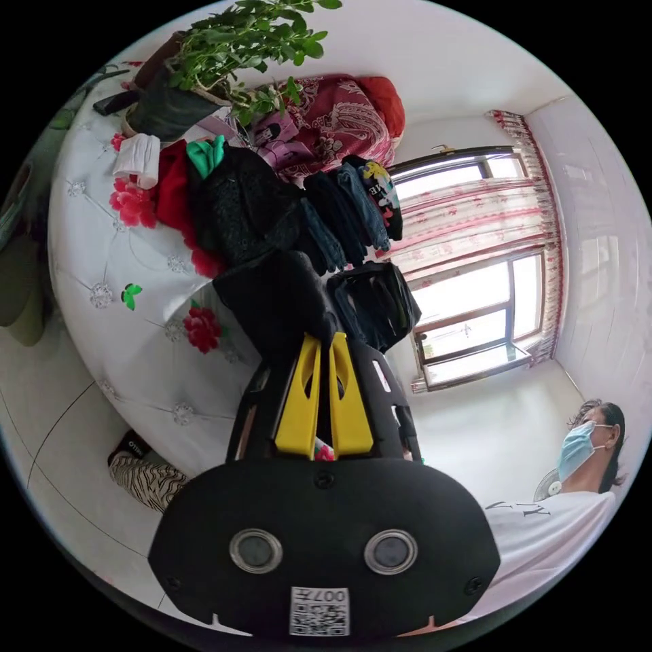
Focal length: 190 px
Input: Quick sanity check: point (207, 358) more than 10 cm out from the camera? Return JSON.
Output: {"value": true}
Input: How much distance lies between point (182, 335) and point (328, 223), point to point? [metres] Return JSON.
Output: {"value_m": 0.667}
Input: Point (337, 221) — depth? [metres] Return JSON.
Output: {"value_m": 0.692}
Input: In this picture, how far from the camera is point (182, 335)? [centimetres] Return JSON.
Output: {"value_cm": 28.4}
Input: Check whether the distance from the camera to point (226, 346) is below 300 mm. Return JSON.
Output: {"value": false}
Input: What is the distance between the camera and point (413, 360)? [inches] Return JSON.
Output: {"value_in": 105.7}
